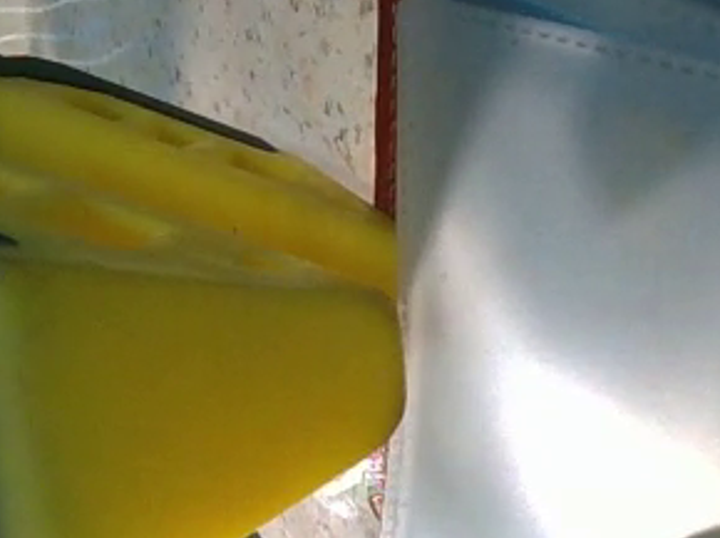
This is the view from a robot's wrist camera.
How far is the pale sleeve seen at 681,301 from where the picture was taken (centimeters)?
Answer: Approximately 7.8 cm
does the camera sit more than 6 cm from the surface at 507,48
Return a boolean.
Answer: True
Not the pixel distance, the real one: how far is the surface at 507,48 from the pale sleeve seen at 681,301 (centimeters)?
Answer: Approximately 2.9 cm
